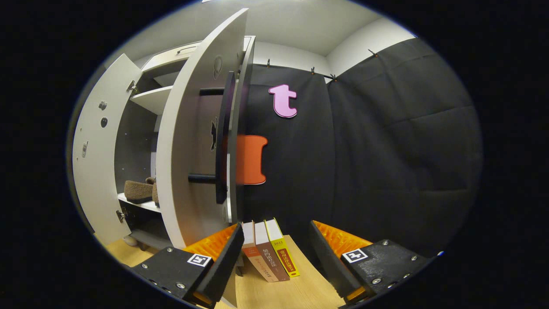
Farther one, the point at (x=274, y=98) or the point at (x=181, y=173)? -> The point at (x=274, y=98)
If I'm looking through this camera, how far away is the point at (x=186, y=91)? -> 101 mm
How much distance separates the camera from the point at (x=173, y=107)? -> 92 mm
Which would the camera see as farther away: the point at (x=170, y=143) or the point at (x=296, y=150)? -> The point at (x=296, y=150)
what depth is the point at (x=170, y=162) at -> 88 mm
How long would a straight line from the point at (x=296, y=150) to the point at (x=170, y=143) be? -> 881 mm
